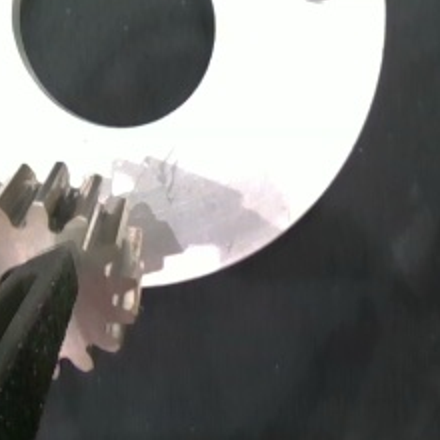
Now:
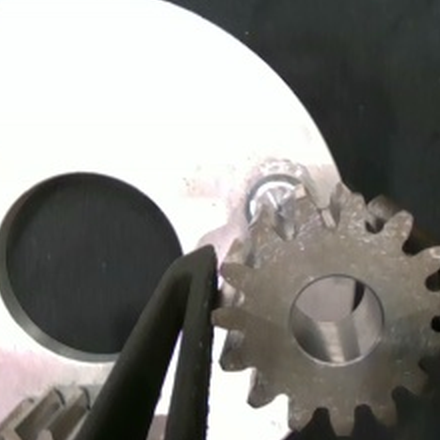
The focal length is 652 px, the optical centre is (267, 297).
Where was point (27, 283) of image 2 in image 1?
[40, 37]
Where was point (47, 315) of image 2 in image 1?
[57, 75]
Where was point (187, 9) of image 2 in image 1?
out of view
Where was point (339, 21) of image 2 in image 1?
out of view
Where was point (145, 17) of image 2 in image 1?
out of view
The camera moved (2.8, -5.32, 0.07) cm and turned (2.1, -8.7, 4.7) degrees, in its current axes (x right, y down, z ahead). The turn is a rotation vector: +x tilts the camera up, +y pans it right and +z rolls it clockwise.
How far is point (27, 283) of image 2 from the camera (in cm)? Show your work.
In image 1: (40, 37)
Lens distortion: small
With the camera's turn undone = (40, 37) rotated by (-2.1, 8.7, -4.7) degrees = (130, 89)
Parallax in y = 89 - 283 = -194 px
Pixels from centre = 89 - 297 = -208 px
Depth = (focal length * move down - pixels from centre * move ahead) / parallax = (652 * (-5.32) - (-208) * 0.07) / (-194) = (-3468.64 - (-14.56)) / (-194) = -3454.08 / (-194) = 17.8 cm
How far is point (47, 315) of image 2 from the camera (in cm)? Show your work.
In image 1: (57, 75)
Lens distortion: small
With the camera's turn undone = (57, 75) rotated by (-2.1, 8.7, -4.7) degrees = (148, 122)
Parallax in y = 122 - 315 = -193 px
Pixels from centre = 122 - 297 = -175 px
Depth = (focal length * move down - pixels from centre * move ahead) / parallax = (652 * (-5.32) - (-175) * 0.07) / (-193) = (-3468.64 - (-12.25)) / (-193) = -3456.39 / (-193) = 17.9 cm
